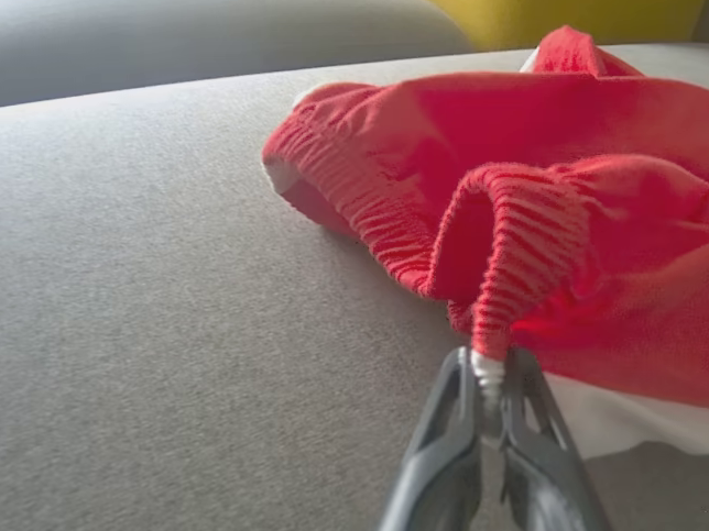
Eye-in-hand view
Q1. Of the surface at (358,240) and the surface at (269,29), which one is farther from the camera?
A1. I'd go with the surface at (269,29).

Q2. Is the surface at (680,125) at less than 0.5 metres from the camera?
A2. yes

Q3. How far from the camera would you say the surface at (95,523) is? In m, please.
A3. Estimated at 0.145 metres.

